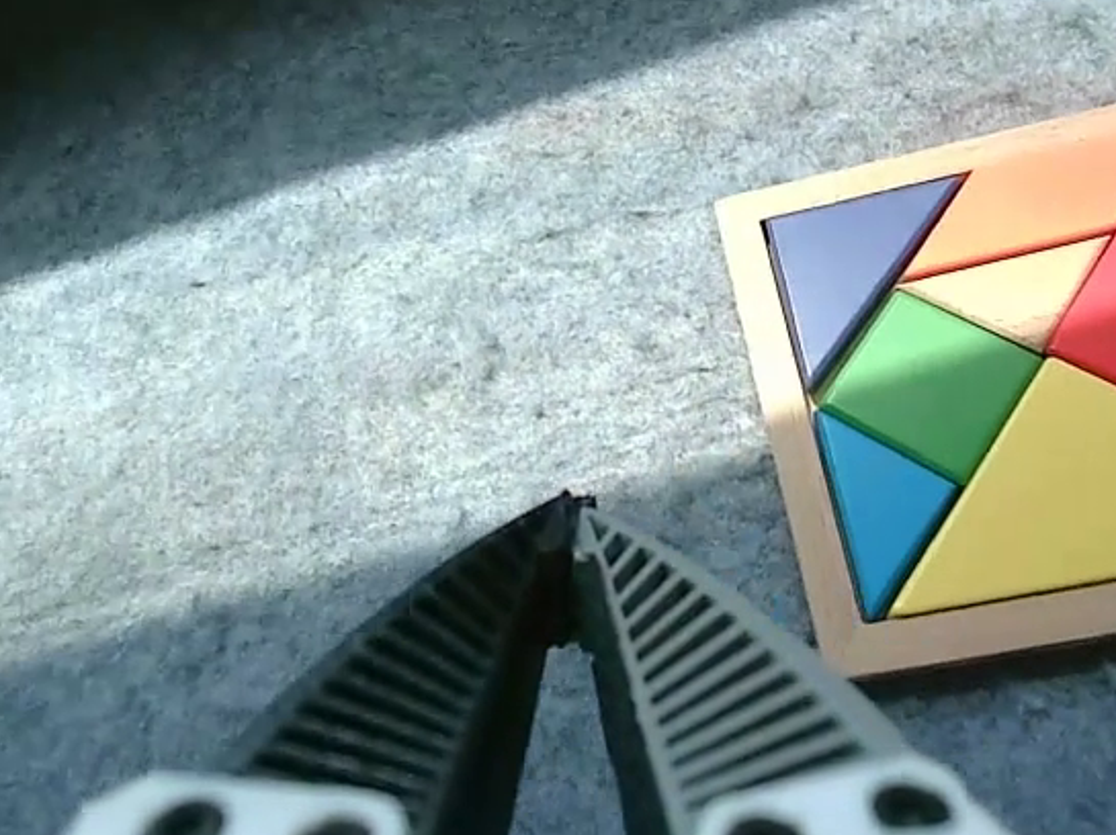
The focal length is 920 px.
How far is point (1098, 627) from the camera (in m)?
0.18
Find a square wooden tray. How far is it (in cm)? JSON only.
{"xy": [768, 389], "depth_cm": 21.9}
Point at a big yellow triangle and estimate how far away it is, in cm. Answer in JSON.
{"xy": [1098, 488], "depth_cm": 19.4}
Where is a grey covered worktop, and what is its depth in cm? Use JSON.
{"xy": [322, 262], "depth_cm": 27.4}
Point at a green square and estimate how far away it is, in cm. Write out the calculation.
Pixel: (934, 383)
Edge pixels: (860, 343), (1003, 423)
Apparent span = sqrt((1003 - 860)**2 + (423 - 343)**2) = 164 px
Real span ~ 3.6 cm
Depth = focal length * real span / apparent span = 920 * 3.6 / 164 = 20.2 cm
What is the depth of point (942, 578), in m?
0.19
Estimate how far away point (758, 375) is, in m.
0.22
